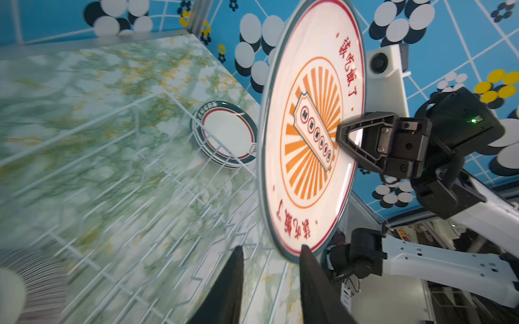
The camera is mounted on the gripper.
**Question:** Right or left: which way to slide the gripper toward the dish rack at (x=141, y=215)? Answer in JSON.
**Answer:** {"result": "left"}

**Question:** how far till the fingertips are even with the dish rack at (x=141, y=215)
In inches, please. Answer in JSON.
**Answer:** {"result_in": 6}

